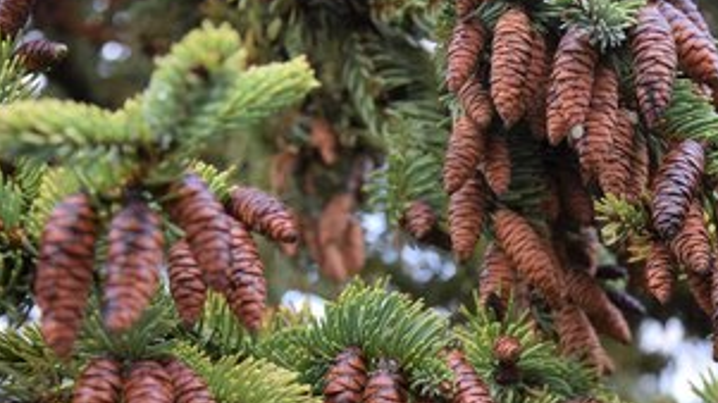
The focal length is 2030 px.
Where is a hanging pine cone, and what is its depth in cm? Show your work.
Position in the image: (65, 270)
Edges: (58, 354), (75, 196)
Apparent span = √((75 − 58)² + (354 − 196)²) = 159 px
True span ≈ 4.9 cm
Depth = focal length × true span ÷ apparent span = 2030 × 4.9 ÷ 159 = 62.6 cm
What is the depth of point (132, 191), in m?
0.644
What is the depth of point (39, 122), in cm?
61.7
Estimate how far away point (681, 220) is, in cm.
74.4
